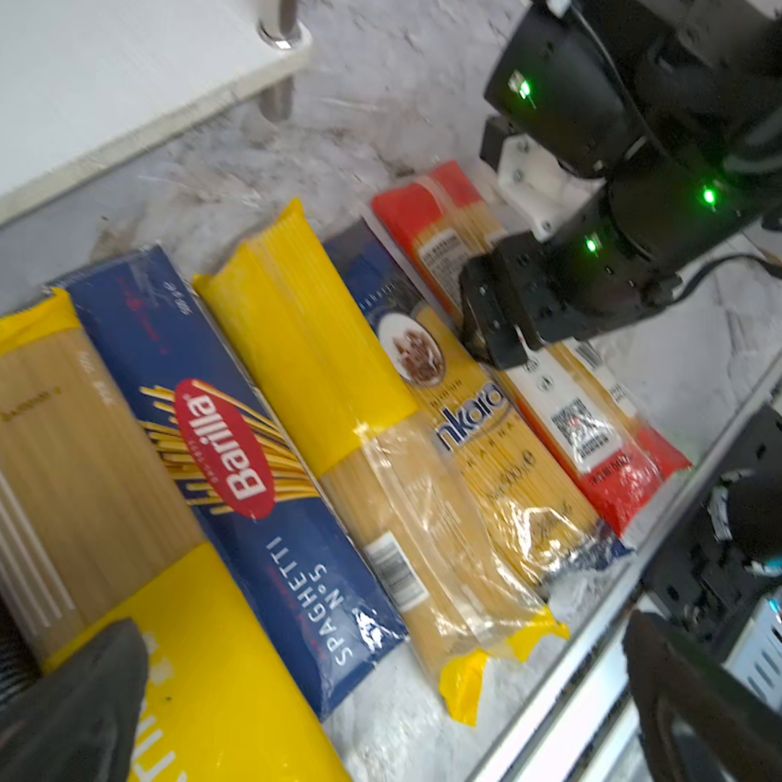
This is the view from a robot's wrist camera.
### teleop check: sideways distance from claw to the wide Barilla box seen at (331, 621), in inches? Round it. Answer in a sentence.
The lateral move that lines the hand up with the wide Barilla box seen at (331, 621) is 1 in to the left.

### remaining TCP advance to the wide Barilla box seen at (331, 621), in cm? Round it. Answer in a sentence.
Only counting the approach direction, the wide Barilla box seen at (331, 621) is forward of the fingertip plane by 10 cm.

